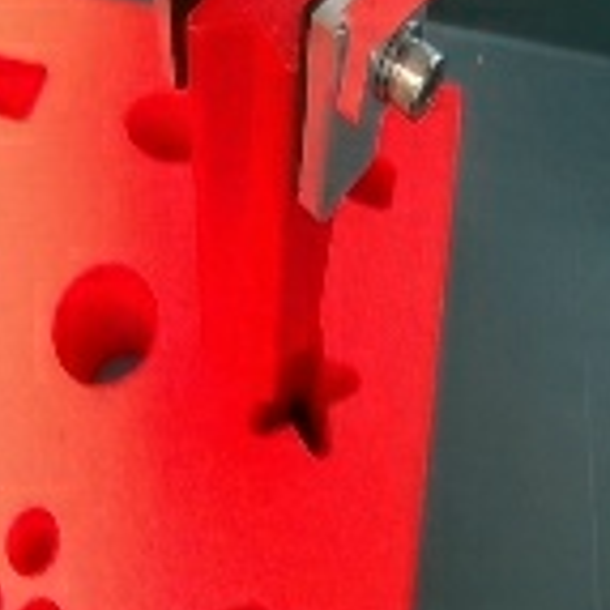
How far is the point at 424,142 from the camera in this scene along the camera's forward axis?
0.862ft

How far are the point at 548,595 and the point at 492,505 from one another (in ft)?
0.09

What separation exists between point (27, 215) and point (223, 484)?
0.344 ft

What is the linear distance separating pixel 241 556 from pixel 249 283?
65mm

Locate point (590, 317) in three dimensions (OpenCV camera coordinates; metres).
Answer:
(0.119, 0.003, 0.296)

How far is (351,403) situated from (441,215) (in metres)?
0.07

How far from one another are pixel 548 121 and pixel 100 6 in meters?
0.22

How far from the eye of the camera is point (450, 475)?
0.862 feet

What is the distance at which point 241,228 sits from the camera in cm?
15.4

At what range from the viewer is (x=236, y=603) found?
0.622 feet

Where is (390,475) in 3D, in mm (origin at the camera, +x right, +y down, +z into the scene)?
(25, 38, 209)

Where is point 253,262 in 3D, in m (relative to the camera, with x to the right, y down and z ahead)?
(-0.013, -0.008, 0.160)

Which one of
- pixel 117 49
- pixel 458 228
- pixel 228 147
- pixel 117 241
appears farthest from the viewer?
pixel 458 228

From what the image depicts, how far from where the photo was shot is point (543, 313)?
11.60 inches

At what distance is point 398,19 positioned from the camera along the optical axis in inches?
4.01

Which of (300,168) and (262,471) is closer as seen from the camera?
(300,168)

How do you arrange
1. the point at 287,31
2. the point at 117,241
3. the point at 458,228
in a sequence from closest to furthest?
the point at 287,31
the point at 117,241
the point at 458,228

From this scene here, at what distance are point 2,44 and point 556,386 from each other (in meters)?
0.25

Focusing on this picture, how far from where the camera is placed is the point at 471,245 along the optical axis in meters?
0.31

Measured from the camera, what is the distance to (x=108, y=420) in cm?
20.6

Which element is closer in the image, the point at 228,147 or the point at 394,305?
the point at 228,147

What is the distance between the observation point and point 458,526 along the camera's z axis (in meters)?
0.26
